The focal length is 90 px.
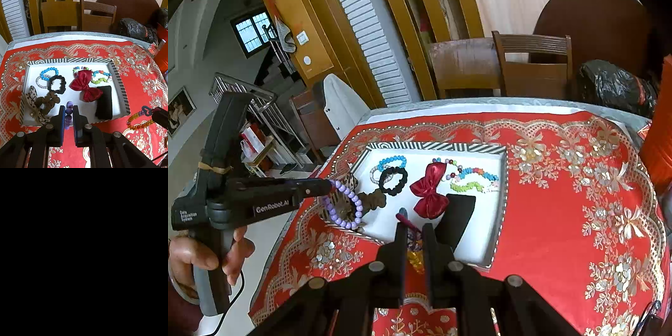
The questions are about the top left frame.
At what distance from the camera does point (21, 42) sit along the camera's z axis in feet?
1.297

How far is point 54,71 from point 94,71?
15.3 cm

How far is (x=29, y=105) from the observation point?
0.228 metres

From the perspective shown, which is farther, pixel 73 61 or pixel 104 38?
pixel 104 38

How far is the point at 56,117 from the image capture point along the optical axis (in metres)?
0.093

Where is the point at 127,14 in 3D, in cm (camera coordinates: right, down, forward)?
(54.2, -78.1, 75.9)

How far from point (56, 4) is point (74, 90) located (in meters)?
0.817

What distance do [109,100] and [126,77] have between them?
0.566 feet

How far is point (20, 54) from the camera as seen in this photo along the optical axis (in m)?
0.348

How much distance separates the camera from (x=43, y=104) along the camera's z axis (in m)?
0.258

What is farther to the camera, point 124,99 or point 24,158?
point 124,99

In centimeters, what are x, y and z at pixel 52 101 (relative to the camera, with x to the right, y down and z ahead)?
(-9.2, 5.2, 26.4)

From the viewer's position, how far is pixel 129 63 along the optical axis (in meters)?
0.439

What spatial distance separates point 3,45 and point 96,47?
0.808m

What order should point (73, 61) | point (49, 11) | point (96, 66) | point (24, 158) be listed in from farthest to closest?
point (49, 11) → point (96, 66) → point (73, 61) → point (24, 158)

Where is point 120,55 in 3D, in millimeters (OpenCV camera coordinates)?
(198, -151, 460)

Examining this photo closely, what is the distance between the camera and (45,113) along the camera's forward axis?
0.797 ft

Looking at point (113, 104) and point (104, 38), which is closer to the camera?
point (113, 104)

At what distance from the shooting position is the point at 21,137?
0.178 ft

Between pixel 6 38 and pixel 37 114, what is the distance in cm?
104.6

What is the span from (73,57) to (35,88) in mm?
204

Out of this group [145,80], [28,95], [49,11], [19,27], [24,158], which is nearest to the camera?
[24,158]

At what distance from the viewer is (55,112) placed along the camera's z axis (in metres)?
0.258
